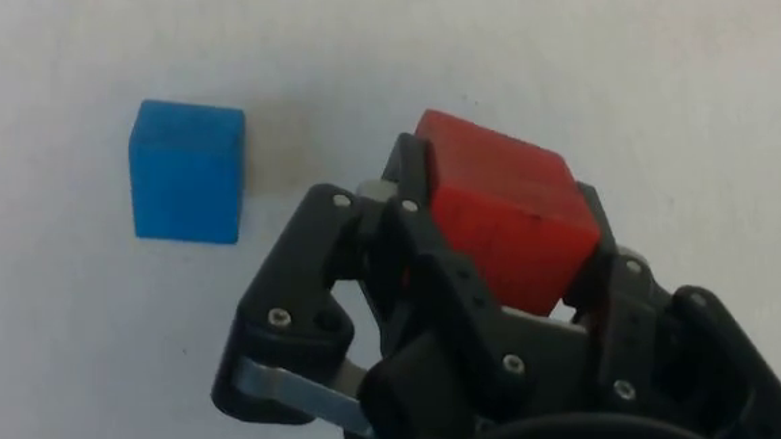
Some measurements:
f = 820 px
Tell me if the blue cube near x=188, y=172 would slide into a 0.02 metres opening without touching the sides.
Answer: no
